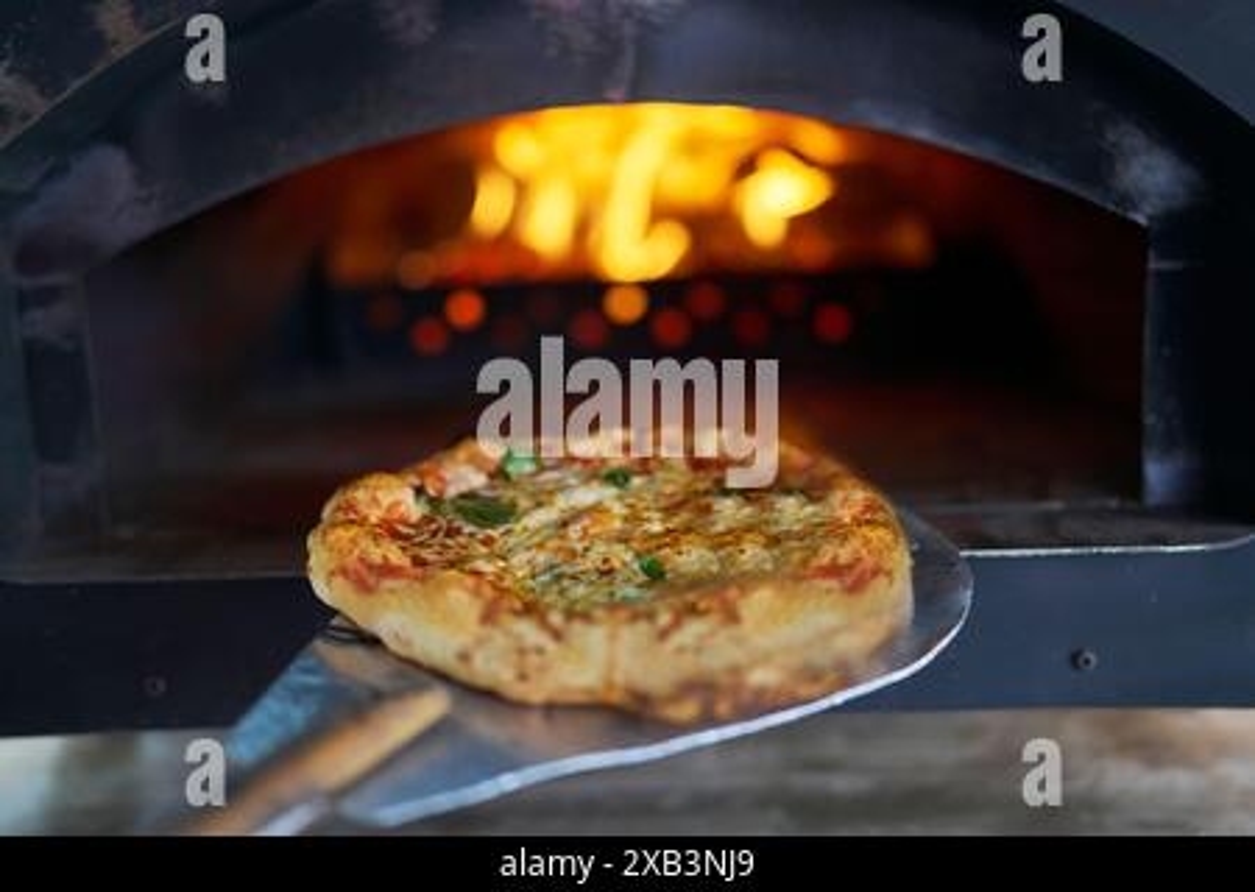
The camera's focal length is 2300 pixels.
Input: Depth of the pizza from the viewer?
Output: 1.03m.
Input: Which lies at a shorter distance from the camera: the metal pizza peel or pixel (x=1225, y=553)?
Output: The metal pizza peel.
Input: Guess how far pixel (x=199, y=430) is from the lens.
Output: 1.46m.
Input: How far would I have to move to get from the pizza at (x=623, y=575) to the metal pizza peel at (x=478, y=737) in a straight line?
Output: 0.13m.
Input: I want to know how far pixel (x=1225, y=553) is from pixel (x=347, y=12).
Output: 0.54m.
